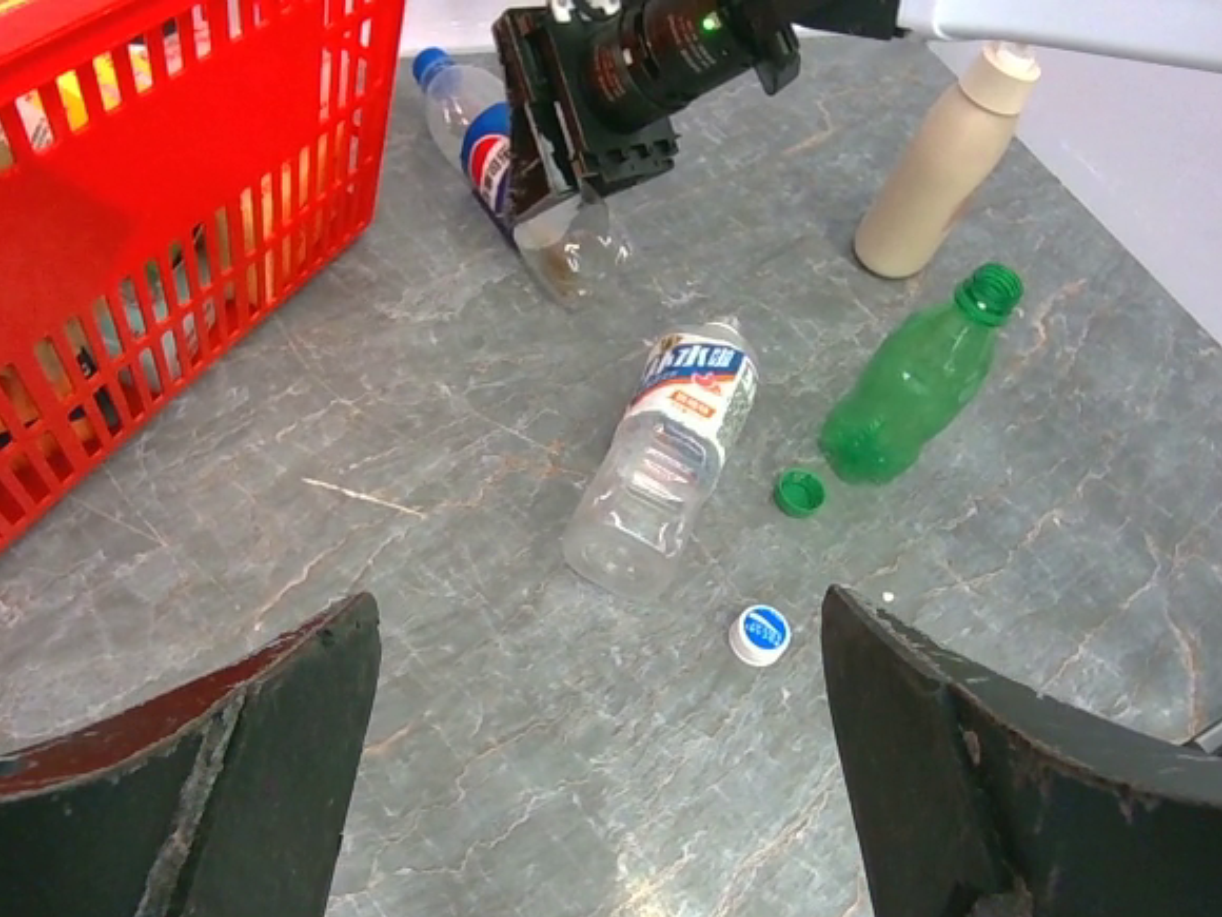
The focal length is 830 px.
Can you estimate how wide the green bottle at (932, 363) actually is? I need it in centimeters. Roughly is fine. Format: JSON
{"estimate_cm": 6}
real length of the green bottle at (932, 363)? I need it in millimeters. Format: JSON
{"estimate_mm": 158}
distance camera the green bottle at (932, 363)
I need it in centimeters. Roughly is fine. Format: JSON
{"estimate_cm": 45}
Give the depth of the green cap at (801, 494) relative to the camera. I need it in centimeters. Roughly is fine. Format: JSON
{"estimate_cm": 51}
